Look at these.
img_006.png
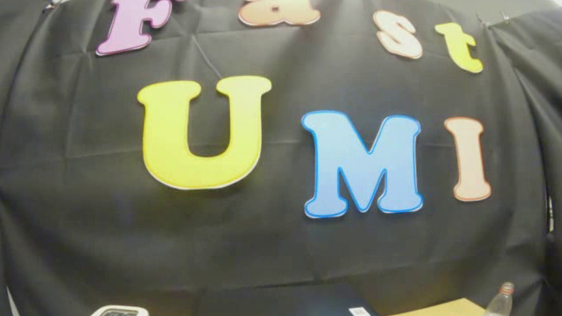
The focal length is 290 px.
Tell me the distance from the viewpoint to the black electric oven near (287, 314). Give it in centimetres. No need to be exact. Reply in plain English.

The depth of the black electric oven near (287, 314) is 44cm.

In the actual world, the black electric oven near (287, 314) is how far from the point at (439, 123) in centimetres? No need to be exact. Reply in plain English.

The vector from the black electric oven near (287, 314) to the point at (439, 123) has a length of 77cm.

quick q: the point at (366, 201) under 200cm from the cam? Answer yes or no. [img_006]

Yes.

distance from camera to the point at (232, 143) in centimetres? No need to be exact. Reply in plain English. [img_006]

The z-distance from the camera to the point at (232, 143) is 69cm.

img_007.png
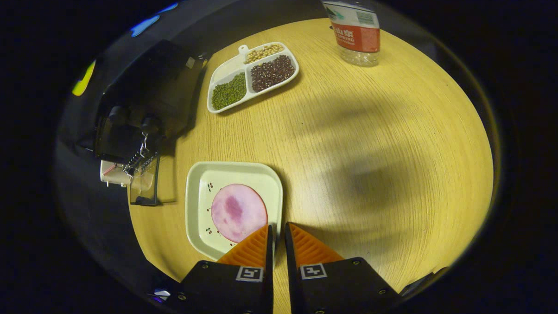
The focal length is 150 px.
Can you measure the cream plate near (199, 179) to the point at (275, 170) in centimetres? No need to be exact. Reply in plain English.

The estimated distance from the point at (275, 170) to the cream plate near (199, 179) is 12cm.

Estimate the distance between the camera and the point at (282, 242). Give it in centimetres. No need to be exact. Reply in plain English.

In camera coordinates, the point at (282, 242) has a depth of 13cm.

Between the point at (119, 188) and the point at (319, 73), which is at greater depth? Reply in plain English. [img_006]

Between the point at (319, 73) and the point at (119, 188), the one that lies farther from the camera is the point at (319, 73).

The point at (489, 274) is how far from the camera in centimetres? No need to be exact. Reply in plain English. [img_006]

From the lens, the point at (489, 274) is about 76cm away.

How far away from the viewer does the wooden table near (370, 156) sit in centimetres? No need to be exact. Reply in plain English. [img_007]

The wooden table near (370, 156) appears at a camera distance of 12cm.

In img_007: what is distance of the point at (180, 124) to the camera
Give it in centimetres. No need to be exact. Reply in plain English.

The depth of the point at (180, 124) is 22cm.

